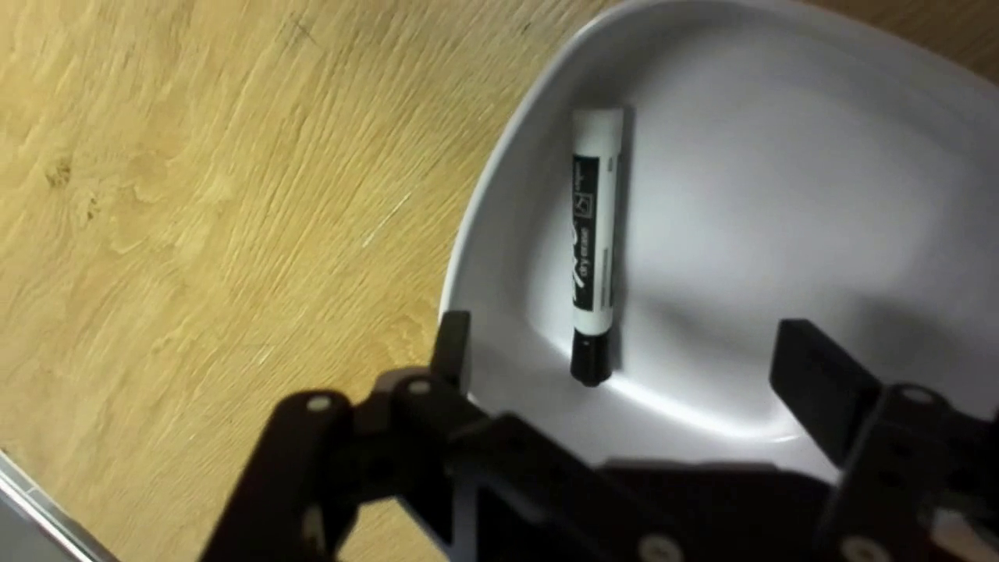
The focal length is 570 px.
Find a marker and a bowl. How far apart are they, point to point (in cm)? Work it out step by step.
Marker: at (596, 235), depth ≈ 22.6 cm
Bowl: at (750, 157), depth ≈ 21.0 cm
Offset in the image plane ≈ 6.0 cm
Depth offset = 22.6 − 21.0 = 1.6 cm
Straight-line distance = √(offset in the image plane² + depth offset²) = √(6.0² + 1.6²) = 6.2 cm
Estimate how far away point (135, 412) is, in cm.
41.7
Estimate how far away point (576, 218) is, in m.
0.227
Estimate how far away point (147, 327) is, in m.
0.370
